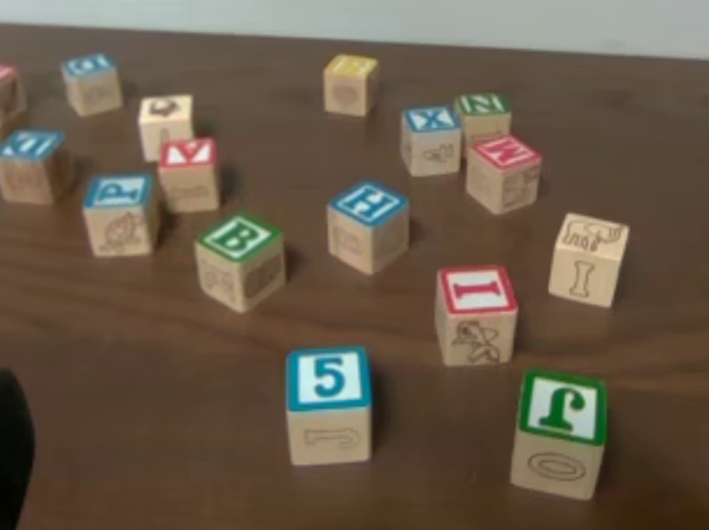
Is the cube at x=368, y=208 under 3 inches across? Yes or no?
Yes.
To reach the block at x=326, y=382, which vertical direction in the picture must the cube at x=368, y=208 travel?
down
So the gripper opens to 0.5 inches. Is the block at x=326, y=382 too wide for it? Yes or no?
Yes.
